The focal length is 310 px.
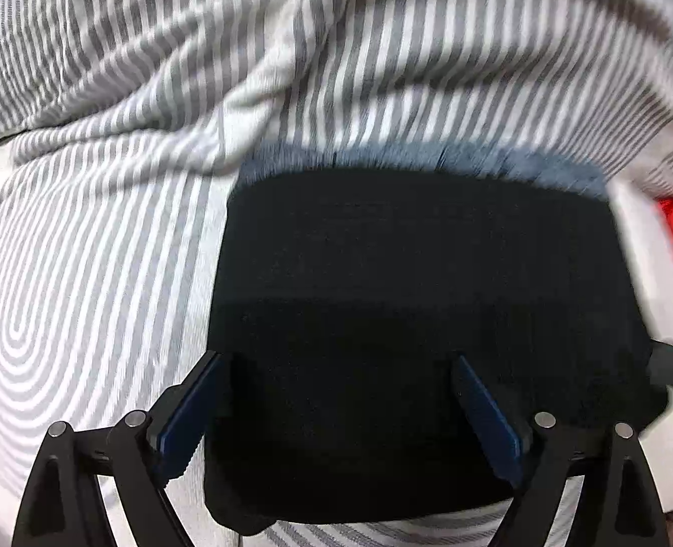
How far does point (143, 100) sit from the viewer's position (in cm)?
19.5

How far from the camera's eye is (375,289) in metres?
0.12

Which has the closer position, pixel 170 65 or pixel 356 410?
pixel 356 410

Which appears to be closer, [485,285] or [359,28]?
[485,285]

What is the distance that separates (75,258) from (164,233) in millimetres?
76

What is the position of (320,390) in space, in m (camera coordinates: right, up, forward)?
(-0.006, -0.044, 0.112)

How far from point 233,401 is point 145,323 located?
0.349 feet

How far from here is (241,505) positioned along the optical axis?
9.3 centimetres

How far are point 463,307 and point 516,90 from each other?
0.705 feet

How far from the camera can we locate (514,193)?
14.4 cm

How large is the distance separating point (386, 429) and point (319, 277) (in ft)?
0.22

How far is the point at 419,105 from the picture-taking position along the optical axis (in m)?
0.21

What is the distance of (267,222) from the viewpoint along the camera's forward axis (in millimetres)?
140

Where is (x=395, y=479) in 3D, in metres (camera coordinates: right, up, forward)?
(0.022, -0.077, 0.097)

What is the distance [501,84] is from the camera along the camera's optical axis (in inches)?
7.77

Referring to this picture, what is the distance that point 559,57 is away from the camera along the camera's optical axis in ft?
0.52
